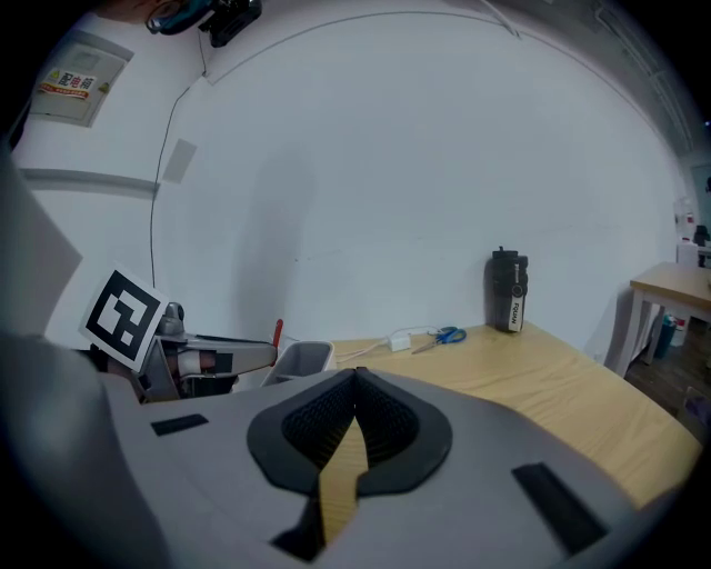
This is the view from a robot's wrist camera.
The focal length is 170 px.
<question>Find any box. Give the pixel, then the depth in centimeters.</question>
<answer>x=301, y=357, 28.3 centimetres</answer>
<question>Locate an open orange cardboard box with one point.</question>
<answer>I can't tell, because I don't see any open orange cardboard box.</answer>
